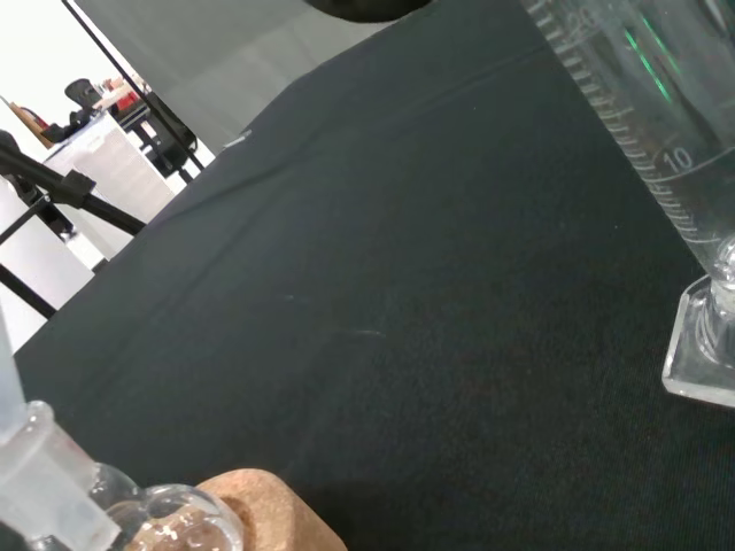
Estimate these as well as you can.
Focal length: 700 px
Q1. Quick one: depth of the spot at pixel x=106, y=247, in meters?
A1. The spot at pixel x=106, y=247 sits about 2.70 meters away.

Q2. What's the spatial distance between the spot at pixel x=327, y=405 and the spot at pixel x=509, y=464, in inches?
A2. 4 inches

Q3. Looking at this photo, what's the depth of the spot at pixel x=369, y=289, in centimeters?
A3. Somewhere near 34 centimeters.

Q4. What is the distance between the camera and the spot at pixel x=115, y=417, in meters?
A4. Maybe 0.40 meters.

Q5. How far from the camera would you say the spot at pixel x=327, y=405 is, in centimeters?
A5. 28 centimeters, roughly.

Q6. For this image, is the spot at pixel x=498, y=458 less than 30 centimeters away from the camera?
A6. Yes

